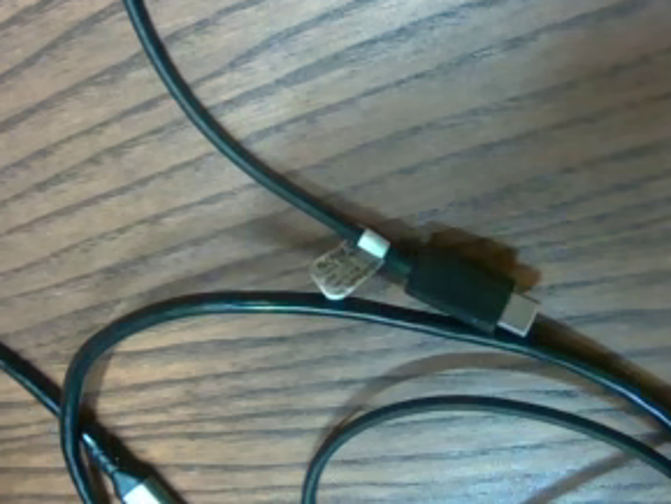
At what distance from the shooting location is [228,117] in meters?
0.17

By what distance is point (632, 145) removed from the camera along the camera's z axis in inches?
5.82

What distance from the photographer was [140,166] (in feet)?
0.58

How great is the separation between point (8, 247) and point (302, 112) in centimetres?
8.8

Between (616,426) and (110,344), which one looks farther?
(110,344)

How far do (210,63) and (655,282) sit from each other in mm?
104

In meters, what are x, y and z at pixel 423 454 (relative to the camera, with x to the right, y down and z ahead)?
(0.022, 0.050, 0.182)

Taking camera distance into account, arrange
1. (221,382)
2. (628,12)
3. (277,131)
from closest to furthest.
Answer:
1. (628,12)
2. (277,131)
3. (221,382)

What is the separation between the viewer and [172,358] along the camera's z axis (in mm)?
192

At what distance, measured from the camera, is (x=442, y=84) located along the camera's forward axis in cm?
15.3

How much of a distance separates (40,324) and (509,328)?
12.2 cm

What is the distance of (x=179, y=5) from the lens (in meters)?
0.16

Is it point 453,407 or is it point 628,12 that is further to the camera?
point 453,407

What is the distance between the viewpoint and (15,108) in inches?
7.06

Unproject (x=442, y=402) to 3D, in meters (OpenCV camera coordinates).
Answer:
(0.025, 0.036, 0.175)

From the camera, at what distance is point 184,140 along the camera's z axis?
0.17m

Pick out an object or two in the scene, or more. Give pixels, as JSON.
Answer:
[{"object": "tangled cables", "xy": [465, 293]}]

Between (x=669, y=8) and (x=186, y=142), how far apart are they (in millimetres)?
102
